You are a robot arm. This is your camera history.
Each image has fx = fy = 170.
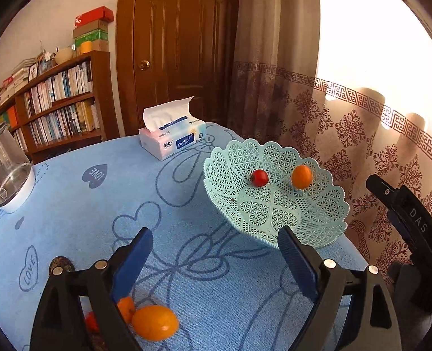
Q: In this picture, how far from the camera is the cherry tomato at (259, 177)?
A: 0.269 m
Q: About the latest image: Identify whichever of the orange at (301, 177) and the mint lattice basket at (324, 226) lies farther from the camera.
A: the orange
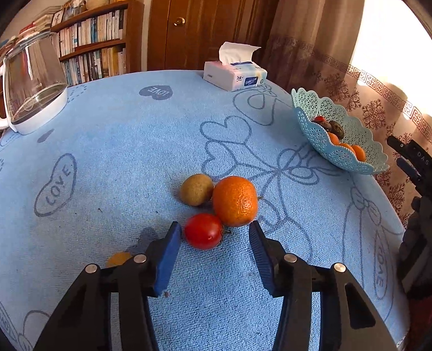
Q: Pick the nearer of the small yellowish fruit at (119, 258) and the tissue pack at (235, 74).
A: the small yellowish fruit
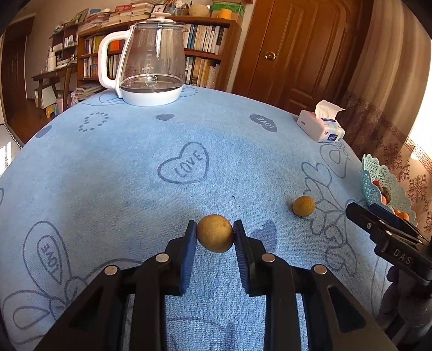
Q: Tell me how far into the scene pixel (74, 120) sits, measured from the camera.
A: 0.218 m
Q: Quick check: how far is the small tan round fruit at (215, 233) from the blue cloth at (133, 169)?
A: 0.131 m
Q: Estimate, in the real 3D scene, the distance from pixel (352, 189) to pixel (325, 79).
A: 1.114 m
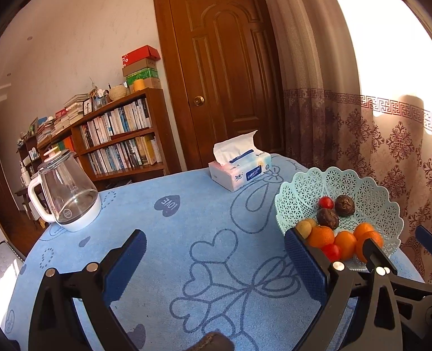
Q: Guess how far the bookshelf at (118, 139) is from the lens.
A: 1.077 m
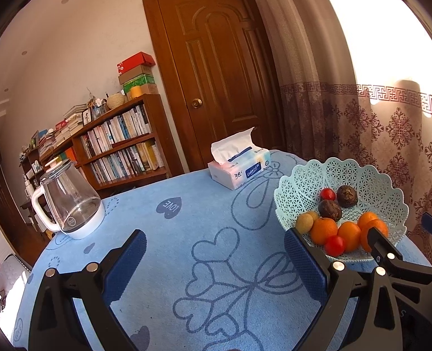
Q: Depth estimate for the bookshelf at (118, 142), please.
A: 1.134 m
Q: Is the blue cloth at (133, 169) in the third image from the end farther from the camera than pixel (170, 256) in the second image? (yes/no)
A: yes
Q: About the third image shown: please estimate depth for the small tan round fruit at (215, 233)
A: 0.104 m
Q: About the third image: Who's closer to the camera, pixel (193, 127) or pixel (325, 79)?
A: pixel (193, 127)
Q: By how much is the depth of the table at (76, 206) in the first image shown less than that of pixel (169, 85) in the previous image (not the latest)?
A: 0.891 m
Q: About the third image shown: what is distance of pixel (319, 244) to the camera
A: 0.163 m
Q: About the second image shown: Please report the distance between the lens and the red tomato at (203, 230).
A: 0.109 m
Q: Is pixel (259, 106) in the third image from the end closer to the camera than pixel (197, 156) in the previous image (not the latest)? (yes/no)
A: yes
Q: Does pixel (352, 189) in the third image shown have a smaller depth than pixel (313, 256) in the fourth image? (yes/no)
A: no
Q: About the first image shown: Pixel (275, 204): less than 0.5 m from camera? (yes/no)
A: yes
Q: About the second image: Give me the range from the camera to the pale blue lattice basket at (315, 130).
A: 0.187 m
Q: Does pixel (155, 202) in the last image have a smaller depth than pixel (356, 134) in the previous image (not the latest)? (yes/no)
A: yes
